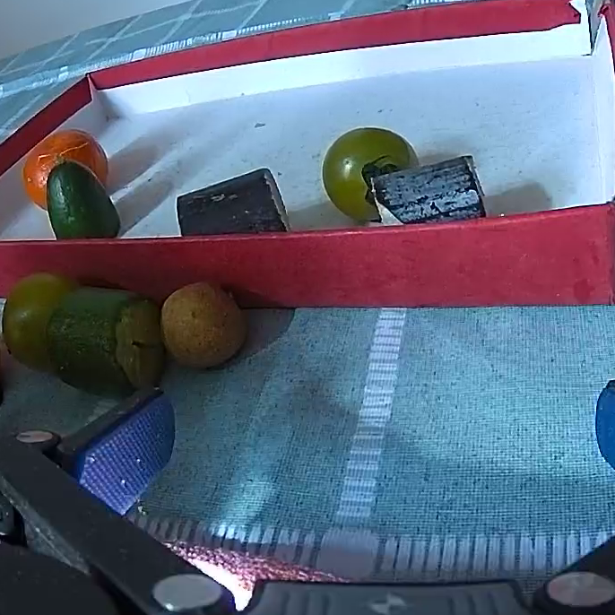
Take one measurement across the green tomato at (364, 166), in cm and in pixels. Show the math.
Physical size ≈ 3.3 cm
Opposite edges: (335, 206), (390, 132)
Size in the image = √((390 - 335)² + (206 - 132)²) = 92 px
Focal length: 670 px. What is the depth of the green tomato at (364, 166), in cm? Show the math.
Distance = focal length · physical size / size in the image = 670 · 3.3 / 92 = 24.0 cm
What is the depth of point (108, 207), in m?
0.273
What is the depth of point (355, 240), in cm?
18.8
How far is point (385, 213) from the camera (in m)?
0.194
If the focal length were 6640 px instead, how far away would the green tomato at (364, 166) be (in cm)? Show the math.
Distance = focal length · physical size / size in the image = 6640 · 3.3 / 92 = 238.2 cm
